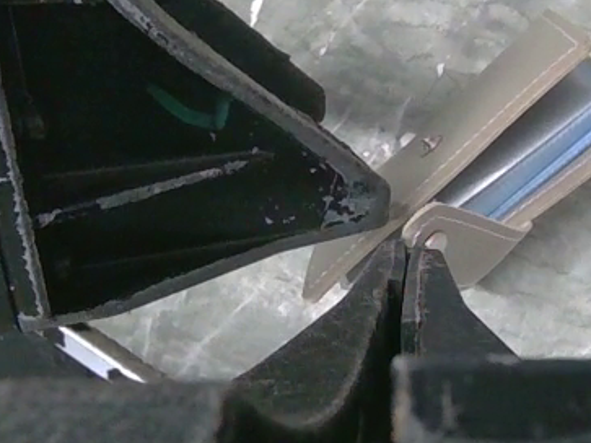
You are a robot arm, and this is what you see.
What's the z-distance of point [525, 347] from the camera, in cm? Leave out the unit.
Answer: 24.1
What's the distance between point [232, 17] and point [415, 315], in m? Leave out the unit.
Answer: 0.136
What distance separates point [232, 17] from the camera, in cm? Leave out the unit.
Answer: 21.3
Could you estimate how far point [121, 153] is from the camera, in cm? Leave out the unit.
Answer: 15.1
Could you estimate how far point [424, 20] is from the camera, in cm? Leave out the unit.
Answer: 25.6
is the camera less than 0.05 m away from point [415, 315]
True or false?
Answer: False.
